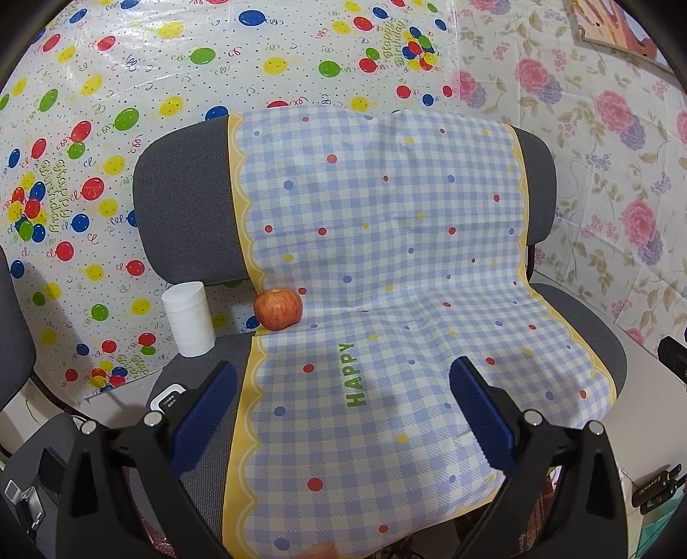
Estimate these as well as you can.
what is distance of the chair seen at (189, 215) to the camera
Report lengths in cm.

That's 35.3 cm.

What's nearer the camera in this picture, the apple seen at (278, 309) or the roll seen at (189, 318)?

The roll is the nearer one.

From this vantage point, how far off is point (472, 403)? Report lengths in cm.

8.5 cm, roughly.

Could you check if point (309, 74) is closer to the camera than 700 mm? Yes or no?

yes

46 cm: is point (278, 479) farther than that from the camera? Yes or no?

no

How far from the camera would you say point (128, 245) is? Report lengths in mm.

Looks like 398 mm.

